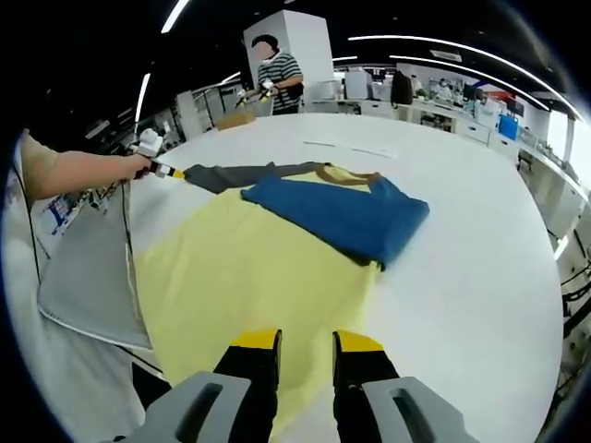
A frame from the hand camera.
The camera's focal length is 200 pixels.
Question: which is nearer, the spot at pixel (290, 93) or the shirt seen at (249, 278)
Answer: the shirt seen at (249, 278)

Question: which is nearer, the spot at pixel (353, 160) or the spot at pixel (228, 247)
Answer: the spot at pixel (228, 247)

Question: which is nearer, the spot at pixel (342, 189) or the spot at pixel (158, 114)
Answer: the spot at pixel (342, 189)

